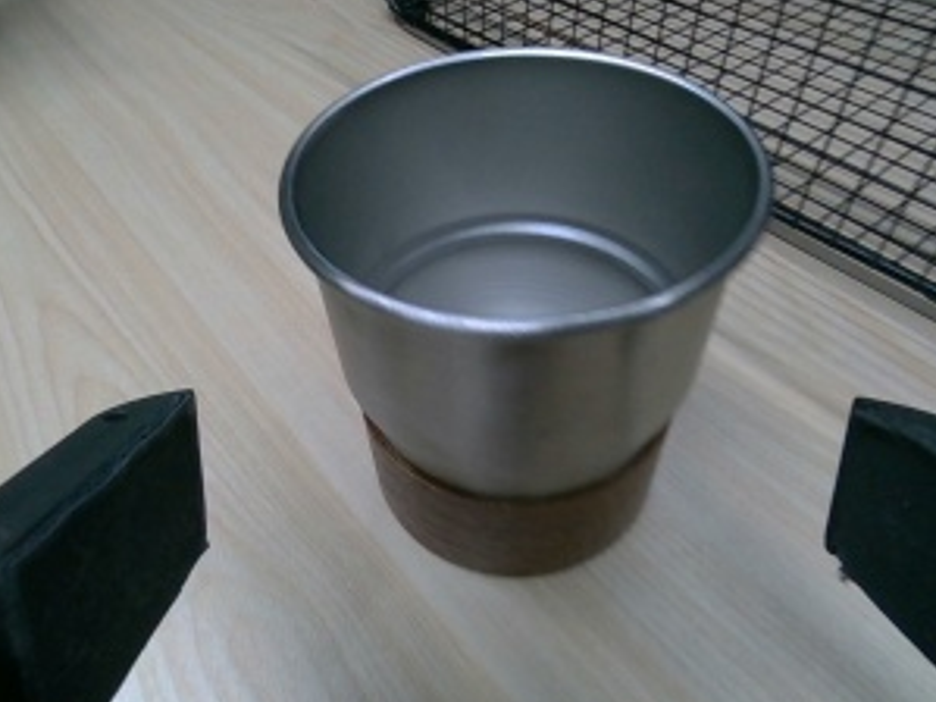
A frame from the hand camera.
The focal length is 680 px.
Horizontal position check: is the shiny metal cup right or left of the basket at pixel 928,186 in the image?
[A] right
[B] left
[B] left
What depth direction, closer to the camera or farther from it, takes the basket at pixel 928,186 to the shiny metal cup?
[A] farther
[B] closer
[B] closer
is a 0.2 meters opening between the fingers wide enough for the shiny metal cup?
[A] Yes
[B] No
[A] Yes
